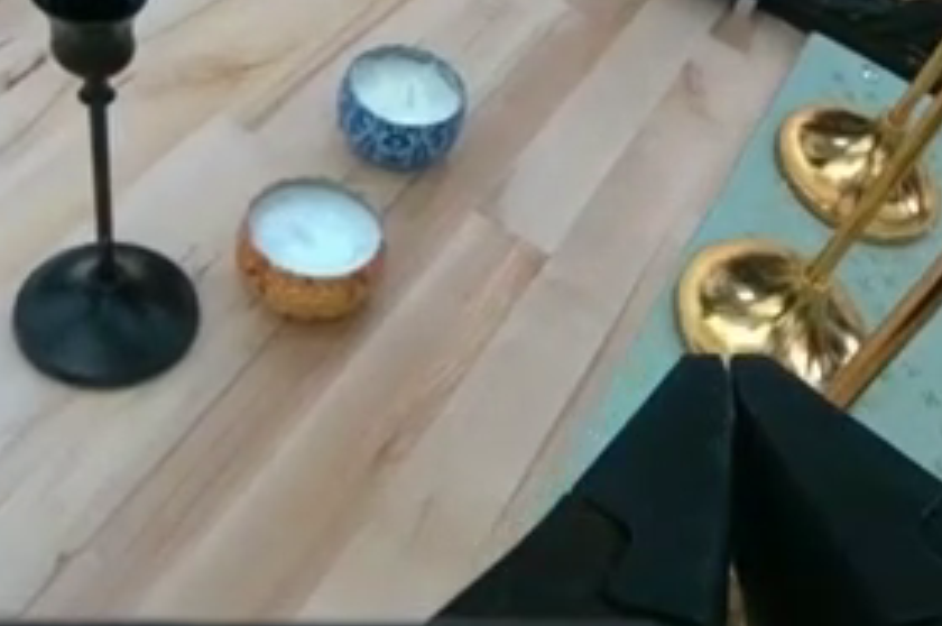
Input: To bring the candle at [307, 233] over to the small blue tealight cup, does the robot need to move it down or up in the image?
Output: up
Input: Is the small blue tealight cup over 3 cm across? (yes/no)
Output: yes
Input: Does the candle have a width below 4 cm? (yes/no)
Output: no
